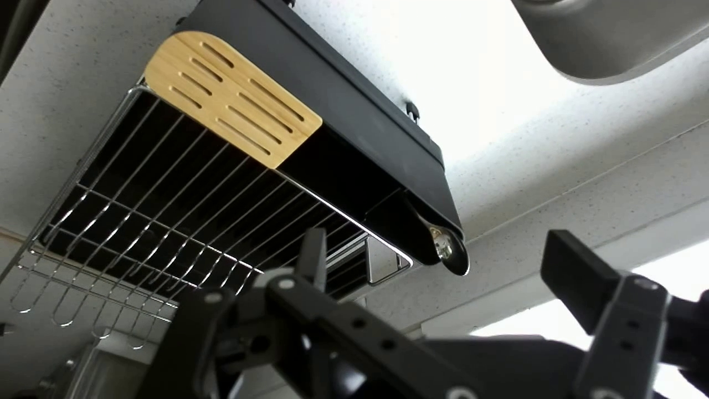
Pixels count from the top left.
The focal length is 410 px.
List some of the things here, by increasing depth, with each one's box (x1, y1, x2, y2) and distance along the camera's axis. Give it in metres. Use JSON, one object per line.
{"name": "wooden slotted board", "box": [145, 31, 322, 168], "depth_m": 0.265}
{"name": "metal spoon", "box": [409, 203, 470, 276], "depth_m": 0.387}
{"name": "stainless steel sink", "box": [512, 0, 709, 84], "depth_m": 0.535}

